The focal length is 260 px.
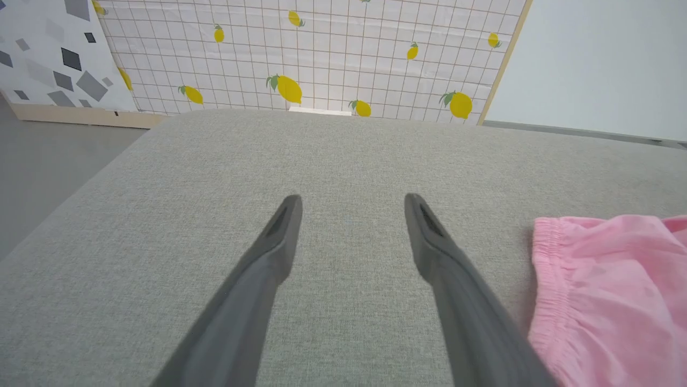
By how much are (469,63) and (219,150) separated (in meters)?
0.742

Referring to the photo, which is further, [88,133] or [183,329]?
[88,133]

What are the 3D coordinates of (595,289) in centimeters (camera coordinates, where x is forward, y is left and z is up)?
(19.0, -19.2, -8.0)

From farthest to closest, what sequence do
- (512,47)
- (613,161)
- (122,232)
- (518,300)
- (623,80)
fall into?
(623,80)
(512,47)
(613,161)
(122,232)
(518,300)

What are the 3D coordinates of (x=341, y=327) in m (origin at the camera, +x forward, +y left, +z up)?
(0.171, -0.001, -0.093)

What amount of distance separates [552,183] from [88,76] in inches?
48.40

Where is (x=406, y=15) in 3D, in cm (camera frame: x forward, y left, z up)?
(69.1, -17.3, 44.3)

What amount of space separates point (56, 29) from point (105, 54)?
147mm

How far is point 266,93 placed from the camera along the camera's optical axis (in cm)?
84.6

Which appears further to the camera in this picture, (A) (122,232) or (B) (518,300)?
(A) (122,232)

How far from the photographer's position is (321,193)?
262 mm

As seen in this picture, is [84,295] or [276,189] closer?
[84,295]

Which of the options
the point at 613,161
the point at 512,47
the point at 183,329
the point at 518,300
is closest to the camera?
the point at 183,329

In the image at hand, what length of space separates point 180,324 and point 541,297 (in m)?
0.252

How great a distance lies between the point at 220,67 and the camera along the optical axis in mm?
801

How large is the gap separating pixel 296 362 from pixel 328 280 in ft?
0.180

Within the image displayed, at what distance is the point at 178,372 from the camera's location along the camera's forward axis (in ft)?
0.160

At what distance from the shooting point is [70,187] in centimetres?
72.2

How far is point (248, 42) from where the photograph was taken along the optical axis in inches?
29.60

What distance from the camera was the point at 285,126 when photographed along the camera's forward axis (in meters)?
0.372

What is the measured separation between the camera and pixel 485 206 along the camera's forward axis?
263 millimetres

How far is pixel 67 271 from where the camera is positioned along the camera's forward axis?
0.194 meters

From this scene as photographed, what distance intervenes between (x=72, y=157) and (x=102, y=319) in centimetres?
97.4
